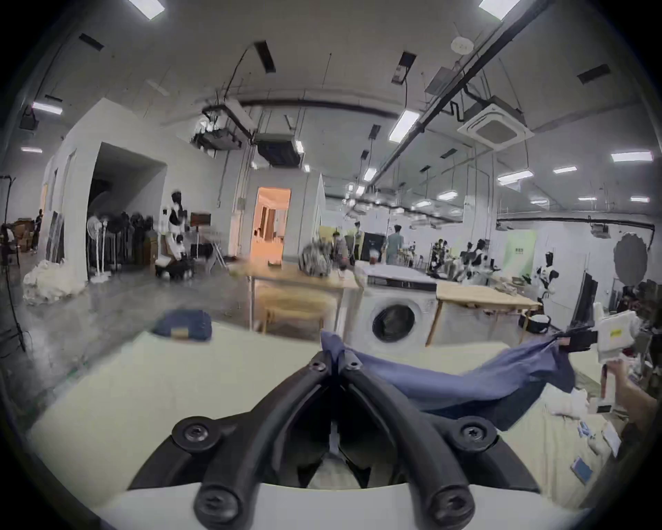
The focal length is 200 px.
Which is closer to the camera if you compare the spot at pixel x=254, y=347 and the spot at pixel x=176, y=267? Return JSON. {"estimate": "spot at pixel x=254, y=347"}
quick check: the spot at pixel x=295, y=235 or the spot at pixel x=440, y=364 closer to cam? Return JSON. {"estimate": "spot at pixel x=440, y=364"}
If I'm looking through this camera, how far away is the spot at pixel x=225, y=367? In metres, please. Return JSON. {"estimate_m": 0.55}
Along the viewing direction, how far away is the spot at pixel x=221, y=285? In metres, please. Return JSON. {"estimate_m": 3.07}
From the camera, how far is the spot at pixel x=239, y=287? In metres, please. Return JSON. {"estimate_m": 3.19}
